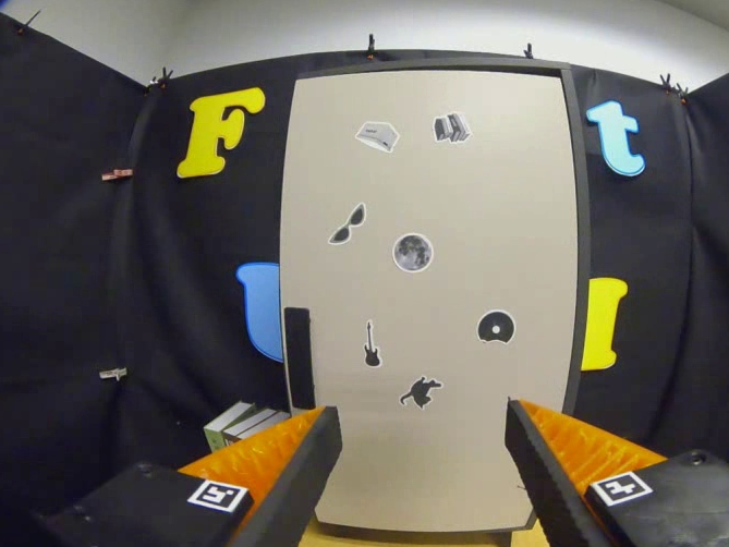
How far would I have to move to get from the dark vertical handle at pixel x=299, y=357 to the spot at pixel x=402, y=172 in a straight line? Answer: I get 30.5 cm.
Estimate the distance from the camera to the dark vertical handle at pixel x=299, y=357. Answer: Estimated at 46.0 cm.
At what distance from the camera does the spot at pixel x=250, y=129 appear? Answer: The spot at pixel x=250, y=129 sits about 100.9 cm away.
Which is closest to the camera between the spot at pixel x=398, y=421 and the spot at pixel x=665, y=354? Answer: The spot at pixel x=398, y=421 is nearer the lens.
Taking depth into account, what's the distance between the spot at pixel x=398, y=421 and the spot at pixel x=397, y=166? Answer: Somewhere around 38.1 cm.
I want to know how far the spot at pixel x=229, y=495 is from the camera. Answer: Roughly 7.1 cm.
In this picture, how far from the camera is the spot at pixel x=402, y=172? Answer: The camera is 42.6 cm from the spot at pixel x=402, y=172.
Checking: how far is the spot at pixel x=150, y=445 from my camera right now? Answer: That's 97.8 cm.
